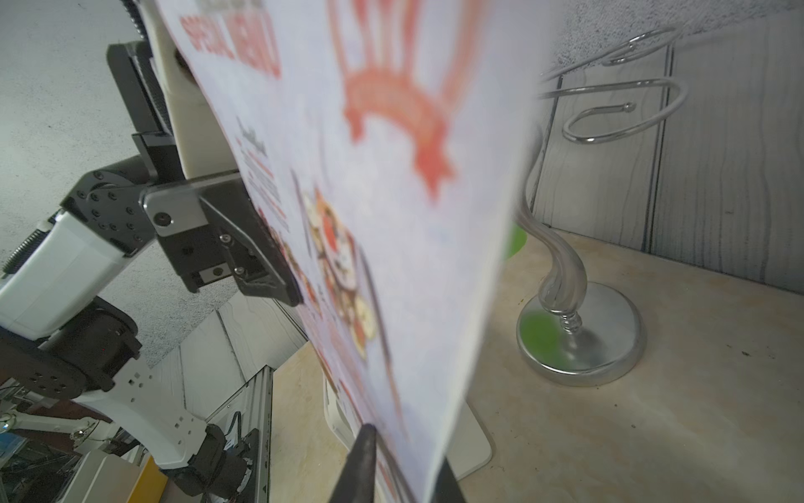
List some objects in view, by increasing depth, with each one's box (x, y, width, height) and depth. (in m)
silver metal stand: [517, 25, 171, 361], 0.359 m
green object: [519, 311, 44, 44], 0.385 m

